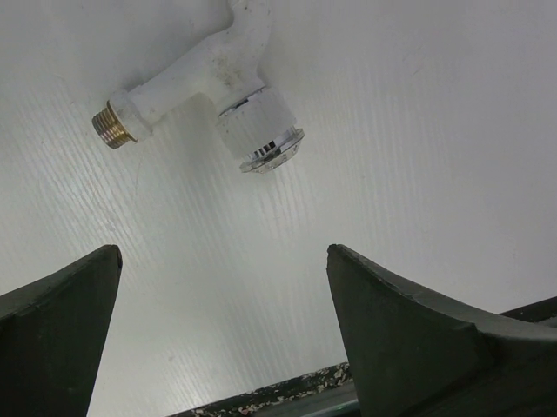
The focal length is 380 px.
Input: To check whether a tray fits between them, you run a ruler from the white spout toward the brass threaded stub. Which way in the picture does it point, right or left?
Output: left
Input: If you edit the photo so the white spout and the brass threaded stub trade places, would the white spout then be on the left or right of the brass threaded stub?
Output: left
